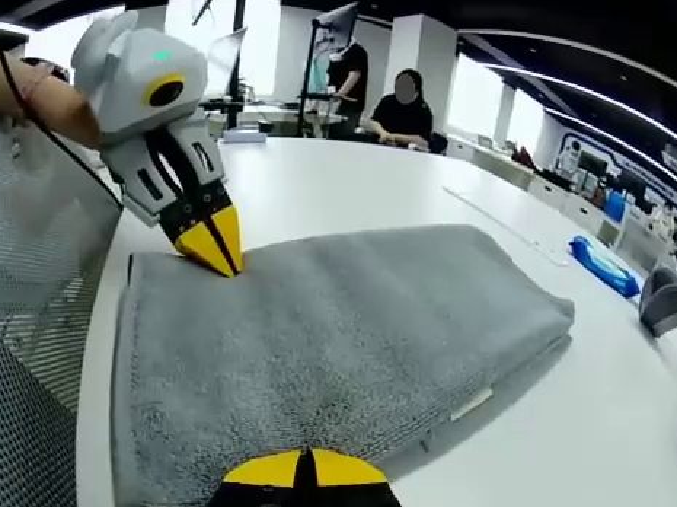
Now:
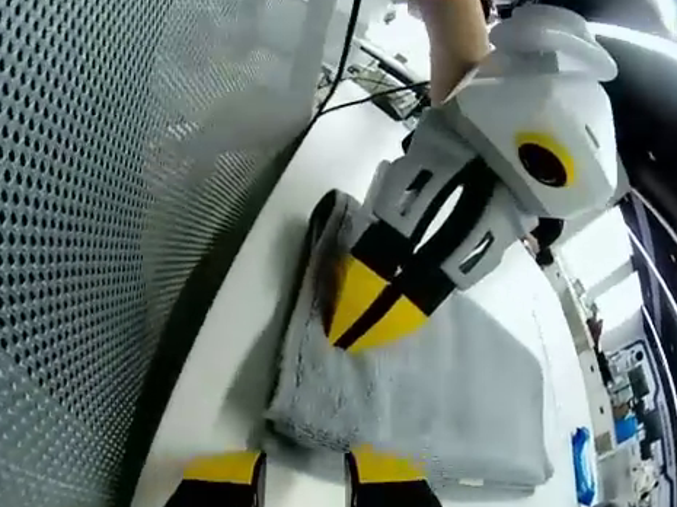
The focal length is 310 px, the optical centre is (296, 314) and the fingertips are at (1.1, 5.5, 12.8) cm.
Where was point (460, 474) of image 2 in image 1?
[452, 407]
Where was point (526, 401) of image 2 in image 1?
[488, 266]
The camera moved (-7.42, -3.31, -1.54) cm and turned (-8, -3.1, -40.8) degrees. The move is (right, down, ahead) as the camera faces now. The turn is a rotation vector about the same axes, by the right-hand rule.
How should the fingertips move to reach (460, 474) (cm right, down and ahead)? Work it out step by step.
Same point in image 1: (452, 407)
Lens distortion: too large to triangulate
Depth ≈ 16.2 cm
Right of the camera ≈ 10.8 cm
Down from the camera ≈ 10.5 cm
Offset = (right, down, depth) − fingertips = (10.8, 10.5, 16.2) − (1.1, 5.5, 12.8) = (9.7, 5.0, 3.4) cm
If I closed now, would that point be between the fingertips? no
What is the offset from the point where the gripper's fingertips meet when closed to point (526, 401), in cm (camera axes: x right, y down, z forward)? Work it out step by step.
Same point in image 1: (488, 266)
Lens distortion: too large to triangulate
Depth ≈ 24.7 cm
Right of the camera ≈ 24.0 cm
Down from the camera ≈ 9.1 cm
Offset = (right, down, depth) − fingertips = (24.0, 9.1, 24.7) − (1.1, 5.5, 12.8) = (22.9, 3.6, 11.9) cm
If I closed now, would that point be between the fingertips? no
